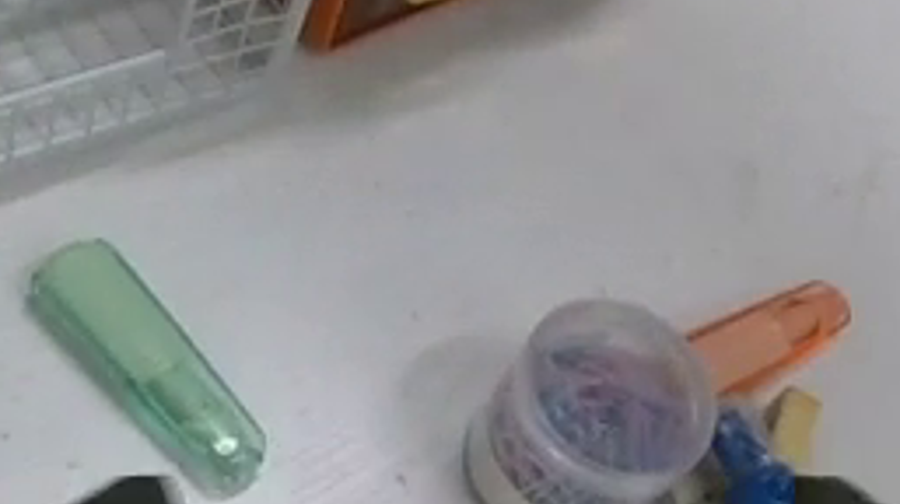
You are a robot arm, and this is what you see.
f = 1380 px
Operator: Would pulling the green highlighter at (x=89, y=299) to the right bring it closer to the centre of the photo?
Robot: yes
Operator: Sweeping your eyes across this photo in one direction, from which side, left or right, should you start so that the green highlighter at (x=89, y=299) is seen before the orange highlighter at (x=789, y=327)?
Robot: left
